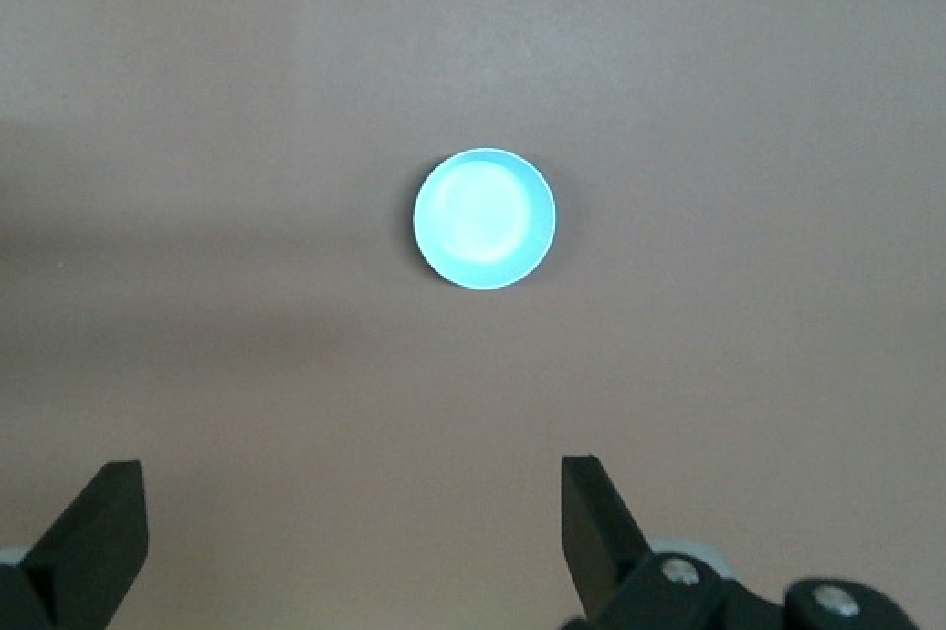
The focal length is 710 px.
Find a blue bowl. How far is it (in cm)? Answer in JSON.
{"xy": [486, 220], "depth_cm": 63.5}
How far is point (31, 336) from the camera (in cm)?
65.2
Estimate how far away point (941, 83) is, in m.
0.632
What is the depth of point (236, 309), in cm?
65.2
